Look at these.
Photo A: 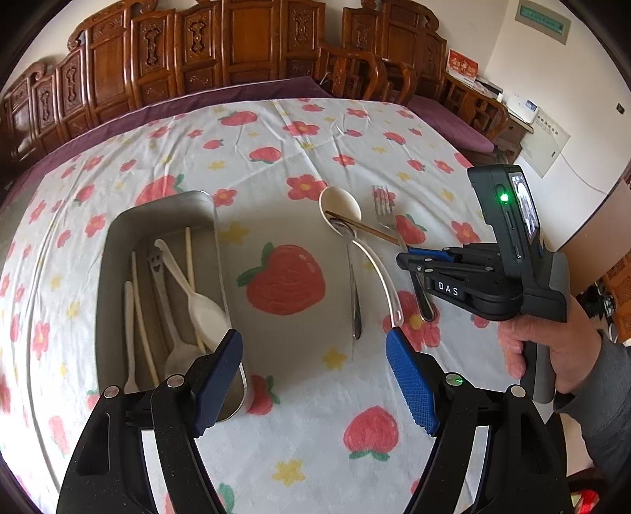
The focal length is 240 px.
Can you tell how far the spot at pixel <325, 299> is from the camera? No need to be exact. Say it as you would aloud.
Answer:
twenty-three centimetres
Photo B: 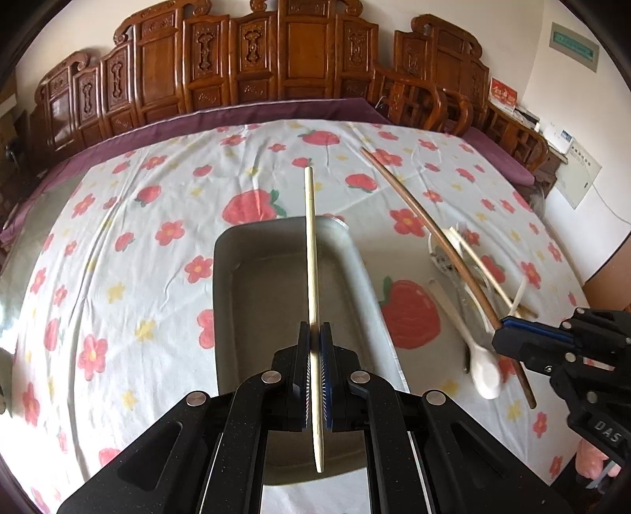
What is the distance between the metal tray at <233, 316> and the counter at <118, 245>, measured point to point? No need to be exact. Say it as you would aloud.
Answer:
twenty-one centimetres
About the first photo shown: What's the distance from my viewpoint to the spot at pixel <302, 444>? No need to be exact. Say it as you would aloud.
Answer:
sixteen centimetres
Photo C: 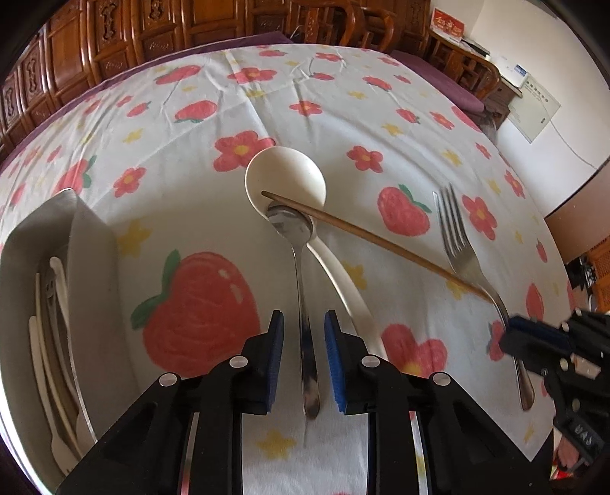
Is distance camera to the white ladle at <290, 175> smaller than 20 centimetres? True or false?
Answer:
true
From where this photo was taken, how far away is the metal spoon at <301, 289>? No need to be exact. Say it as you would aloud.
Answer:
fourteen centimetres
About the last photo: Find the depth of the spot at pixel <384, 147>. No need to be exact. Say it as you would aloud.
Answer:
twenty-one centimetres
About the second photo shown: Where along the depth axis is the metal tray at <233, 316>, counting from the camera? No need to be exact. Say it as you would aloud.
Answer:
twenty-one centimetres
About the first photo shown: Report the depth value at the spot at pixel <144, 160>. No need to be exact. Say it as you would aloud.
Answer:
thirty-two centimetres
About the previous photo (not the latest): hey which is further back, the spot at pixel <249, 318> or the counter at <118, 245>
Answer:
the counter at <118, 245>
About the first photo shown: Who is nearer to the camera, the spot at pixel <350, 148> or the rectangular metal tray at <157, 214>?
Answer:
the rectangular metal tray at <157, 214>
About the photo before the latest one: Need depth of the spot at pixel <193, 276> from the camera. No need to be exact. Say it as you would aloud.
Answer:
twenty-four centimetres
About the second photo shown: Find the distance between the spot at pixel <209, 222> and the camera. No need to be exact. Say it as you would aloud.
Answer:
twenty-eight centimetres
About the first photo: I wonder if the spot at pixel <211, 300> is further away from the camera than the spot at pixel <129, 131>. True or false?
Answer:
false
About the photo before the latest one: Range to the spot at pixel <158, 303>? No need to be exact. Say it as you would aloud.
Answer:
twenty-two centimetres
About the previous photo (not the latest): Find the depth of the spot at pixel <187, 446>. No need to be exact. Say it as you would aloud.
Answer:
four centimetres
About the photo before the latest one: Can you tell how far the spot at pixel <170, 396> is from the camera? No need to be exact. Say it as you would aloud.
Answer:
seventeen centimetres
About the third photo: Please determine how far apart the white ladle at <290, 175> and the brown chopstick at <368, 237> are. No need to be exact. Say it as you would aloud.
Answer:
seven centimetres
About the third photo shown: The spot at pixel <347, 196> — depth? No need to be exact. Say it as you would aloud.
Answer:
seventeen centimetres
